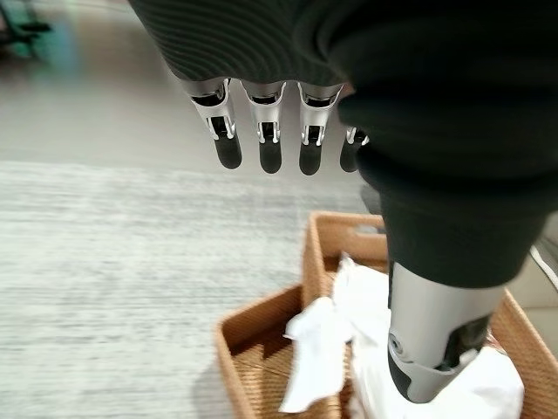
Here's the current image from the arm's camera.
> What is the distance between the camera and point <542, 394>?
It's 32.7 centimeters away.
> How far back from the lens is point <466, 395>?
33.8 centimeters or so.
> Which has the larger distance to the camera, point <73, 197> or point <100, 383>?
Point <73, 197>, it's more distant.
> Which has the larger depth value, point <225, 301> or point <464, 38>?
The farther one is point <225, 301>.
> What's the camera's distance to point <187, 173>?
Approximately 100.1 centimeters.
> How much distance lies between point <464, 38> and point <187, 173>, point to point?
Estimated: 104.1 centimeters.
